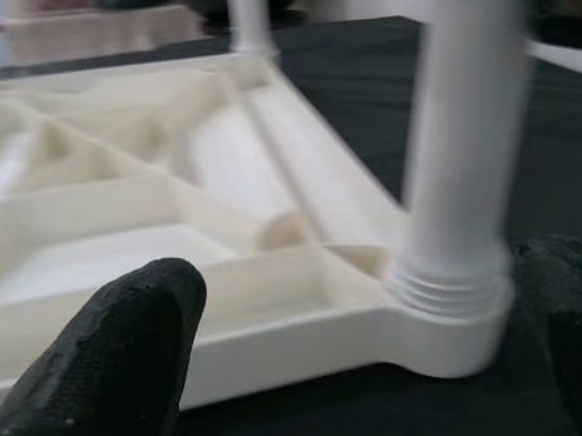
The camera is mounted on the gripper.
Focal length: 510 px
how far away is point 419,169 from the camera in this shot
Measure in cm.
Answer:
18.7
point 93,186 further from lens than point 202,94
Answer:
no
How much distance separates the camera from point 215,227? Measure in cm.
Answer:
31.2
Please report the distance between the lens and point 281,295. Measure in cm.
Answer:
24.6
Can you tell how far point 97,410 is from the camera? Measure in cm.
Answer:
6.4
